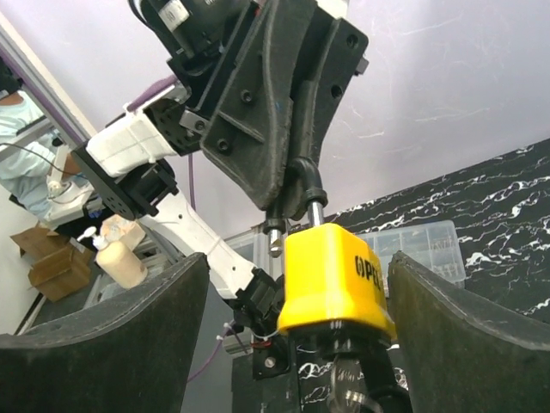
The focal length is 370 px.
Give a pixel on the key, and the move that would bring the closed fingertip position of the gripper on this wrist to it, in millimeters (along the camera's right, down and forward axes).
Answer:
(349,391), offset (18, 34, -44)

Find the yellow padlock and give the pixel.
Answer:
(333, 279)

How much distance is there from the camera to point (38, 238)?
2498mm

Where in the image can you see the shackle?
(308, 184)

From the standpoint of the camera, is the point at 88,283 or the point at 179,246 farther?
the point at 88,283

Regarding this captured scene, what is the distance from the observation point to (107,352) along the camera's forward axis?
0.245 feet

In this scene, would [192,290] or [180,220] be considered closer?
[192,290]

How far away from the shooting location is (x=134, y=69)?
73.5 cm

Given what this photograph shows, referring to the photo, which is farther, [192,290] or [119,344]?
[192,290]

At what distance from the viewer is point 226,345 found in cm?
72.4

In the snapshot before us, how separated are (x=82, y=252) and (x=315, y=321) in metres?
2.847

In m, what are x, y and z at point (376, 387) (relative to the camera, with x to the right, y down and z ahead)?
(0.030, 0.053, 0.107)

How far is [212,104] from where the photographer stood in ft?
0.726

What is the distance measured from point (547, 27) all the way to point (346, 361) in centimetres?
86.0

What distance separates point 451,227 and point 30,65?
2.704 feet

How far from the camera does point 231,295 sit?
24.00 inches

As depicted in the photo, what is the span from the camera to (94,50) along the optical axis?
0.715 metres

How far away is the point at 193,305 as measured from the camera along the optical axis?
0.130 meters

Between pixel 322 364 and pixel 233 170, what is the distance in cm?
52.2

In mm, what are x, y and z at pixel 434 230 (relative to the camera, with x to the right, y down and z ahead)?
(301, 45, 681)
